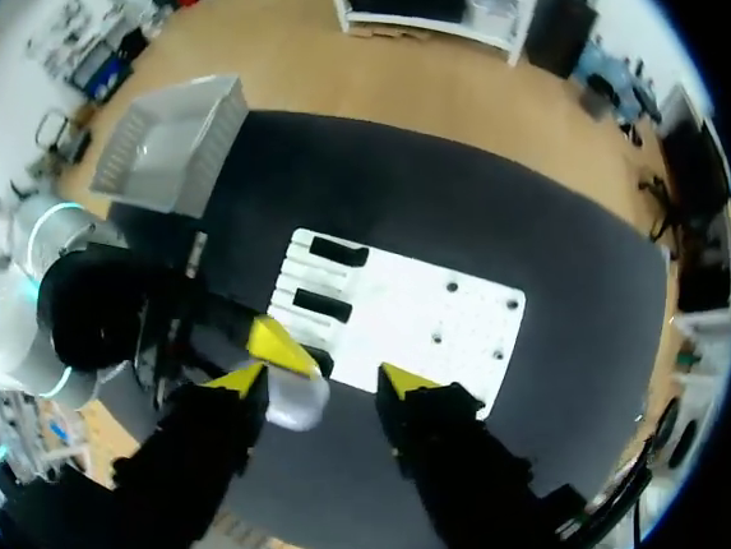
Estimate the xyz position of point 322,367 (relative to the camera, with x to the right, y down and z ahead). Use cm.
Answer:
(-4.4, 9.8, 27.0)

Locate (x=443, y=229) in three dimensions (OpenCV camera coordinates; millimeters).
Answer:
(94, -54, 314)

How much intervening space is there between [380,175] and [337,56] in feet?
5.14

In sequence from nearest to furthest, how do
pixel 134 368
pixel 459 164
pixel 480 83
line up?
pixel 134 368
pixel 459 164
pixel 480 83

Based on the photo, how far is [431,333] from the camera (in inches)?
11.59

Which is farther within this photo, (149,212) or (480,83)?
(480,83)

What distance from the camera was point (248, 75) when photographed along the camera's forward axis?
1329 millimetres

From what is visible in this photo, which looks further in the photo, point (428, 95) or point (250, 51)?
point (250, 51)

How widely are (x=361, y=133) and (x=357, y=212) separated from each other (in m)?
0.12

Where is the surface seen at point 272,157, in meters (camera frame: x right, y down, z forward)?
(-0.132, -0.172, 0.352)

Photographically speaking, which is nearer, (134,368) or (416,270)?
(134,368)

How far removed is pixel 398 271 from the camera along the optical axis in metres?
0.31

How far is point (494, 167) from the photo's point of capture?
0.32m

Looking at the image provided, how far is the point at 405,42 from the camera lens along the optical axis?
1.26 metres

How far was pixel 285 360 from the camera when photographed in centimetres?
13.3

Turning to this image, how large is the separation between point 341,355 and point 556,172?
4.632 feet

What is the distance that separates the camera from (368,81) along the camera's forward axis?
1.23 meters

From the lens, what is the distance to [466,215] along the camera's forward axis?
313 millimetres

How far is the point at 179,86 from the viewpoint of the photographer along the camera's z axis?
31.8 cm

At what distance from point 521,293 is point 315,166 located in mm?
311

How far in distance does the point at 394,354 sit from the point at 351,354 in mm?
49

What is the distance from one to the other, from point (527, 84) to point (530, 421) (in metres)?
1.80

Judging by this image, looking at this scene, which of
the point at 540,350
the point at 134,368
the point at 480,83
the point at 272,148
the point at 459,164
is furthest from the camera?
the point at 480,83
